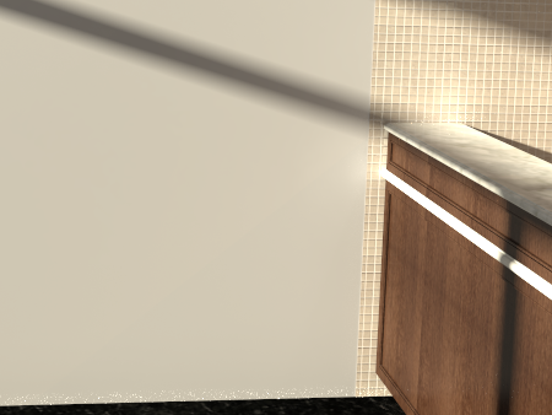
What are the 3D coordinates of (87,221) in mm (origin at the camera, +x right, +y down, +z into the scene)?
(-703, 52, 4060)

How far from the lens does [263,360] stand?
170 inches

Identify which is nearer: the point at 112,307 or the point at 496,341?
the point at 496,341

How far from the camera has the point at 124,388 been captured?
4.24 meters

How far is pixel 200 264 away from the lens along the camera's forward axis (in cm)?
418

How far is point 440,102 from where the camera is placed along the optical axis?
166 inches

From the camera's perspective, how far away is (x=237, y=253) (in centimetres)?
420

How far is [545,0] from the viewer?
13.8 feet

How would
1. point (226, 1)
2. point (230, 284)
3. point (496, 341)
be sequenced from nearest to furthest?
point (496, 341)
point (226, 1)
point (230, 284)

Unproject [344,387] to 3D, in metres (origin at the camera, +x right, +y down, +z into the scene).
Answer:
(0.26, 0.70, 4.42)

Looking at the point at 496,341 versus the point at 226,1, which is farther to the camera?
the point at 226,1

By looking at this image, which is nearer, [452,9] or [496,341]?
[496,341]

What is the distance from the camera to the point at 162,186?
4.08 meters

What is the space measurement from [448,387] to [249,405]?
0.93 m

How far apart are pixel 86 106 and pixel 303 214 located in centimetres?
93

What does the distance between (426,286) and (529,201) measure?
0.93m

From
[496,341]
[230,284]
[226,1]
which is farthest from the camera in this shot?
[230,284]

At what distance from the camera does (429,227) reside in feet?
12.4

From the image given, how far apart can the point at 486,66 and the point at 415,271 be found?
87cm

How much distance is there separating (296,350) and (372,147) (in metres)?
0.84

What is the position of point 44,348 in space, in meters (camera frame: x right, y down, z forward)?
(-0.87, 0.52, 4.14)

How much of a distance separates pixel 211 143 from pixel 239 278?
21.2 inches

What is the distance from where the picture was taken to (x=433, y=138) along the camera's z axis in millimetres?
3886
